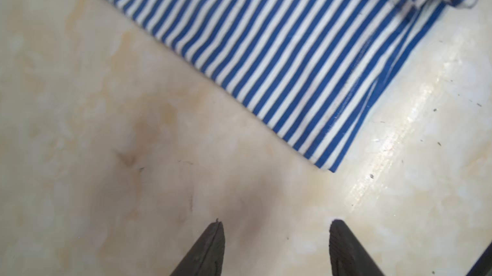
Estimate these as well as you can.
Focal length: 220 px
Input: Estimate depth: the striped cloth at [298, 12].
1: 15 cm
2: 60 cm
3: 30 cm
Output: 1
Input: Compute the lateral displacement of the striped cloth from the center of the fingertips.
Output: Right: 2 cm
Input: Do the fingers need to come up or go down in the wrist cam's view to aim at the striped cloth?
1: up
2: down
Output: 1
